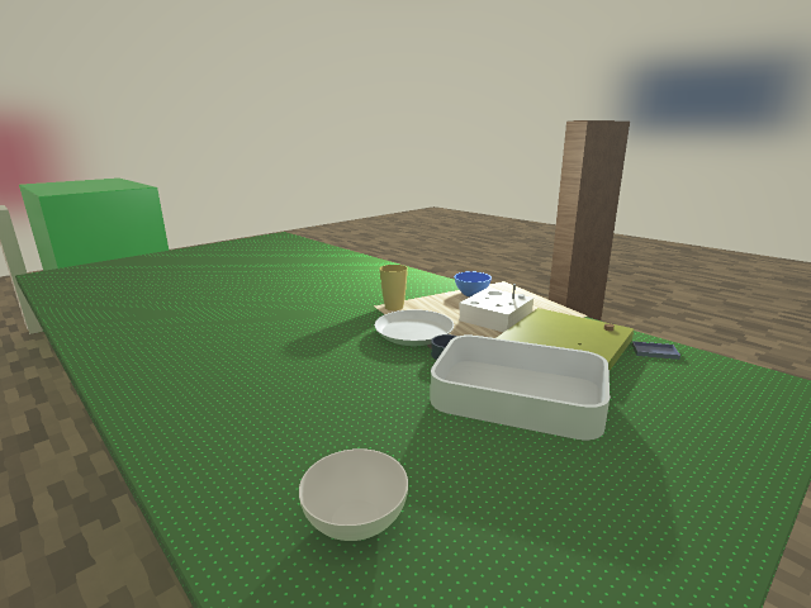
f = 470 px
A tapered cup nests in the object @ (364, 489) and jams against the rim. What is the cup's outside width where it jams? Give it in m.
0.12
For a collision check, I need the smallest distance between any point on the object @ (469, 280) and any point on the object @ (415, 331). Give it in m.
0.18
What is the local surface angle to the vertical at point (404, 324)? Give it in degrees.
88
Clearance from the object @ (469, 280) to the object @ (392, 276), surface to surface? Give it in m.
0.15
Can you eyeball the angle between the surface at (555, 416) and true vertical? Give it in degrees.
0
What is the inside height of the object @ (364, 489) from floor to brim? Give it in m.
0.05
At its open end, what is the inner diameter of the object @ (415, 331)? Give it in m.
0.17
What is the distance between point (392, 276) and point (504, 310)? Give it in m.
0.28
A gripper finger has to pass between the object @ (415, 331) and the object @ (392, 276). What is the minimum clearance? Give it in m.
0.06
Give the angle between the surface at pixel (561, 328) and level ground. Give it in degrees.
0
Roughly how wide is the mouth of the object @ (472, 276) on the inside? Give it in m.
0.10
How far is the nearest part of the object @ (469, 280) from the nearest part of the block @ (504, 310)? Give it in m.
0.04
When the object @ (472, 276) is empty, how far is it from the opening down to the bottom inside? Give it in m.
0.05
